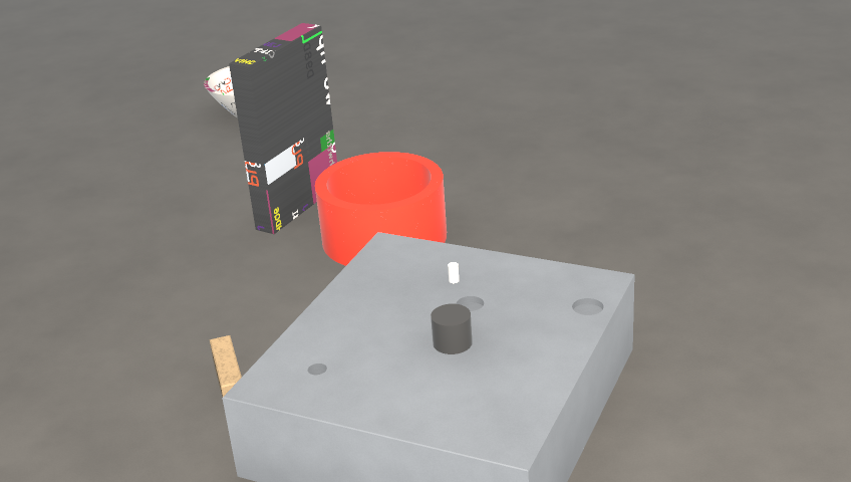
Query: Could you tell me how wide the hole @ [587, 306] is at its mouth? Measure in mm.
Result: 18mm
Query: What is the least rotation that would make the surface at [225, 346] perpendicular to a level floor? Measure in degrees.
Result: 90°
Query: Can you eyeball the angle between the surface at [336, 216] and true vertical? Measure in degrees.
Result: 0°
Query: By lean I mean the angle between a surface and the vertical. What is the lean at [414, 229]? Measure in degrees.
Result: 0°
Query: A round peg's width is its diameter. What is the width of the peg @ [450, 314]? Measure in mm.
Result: 22mm
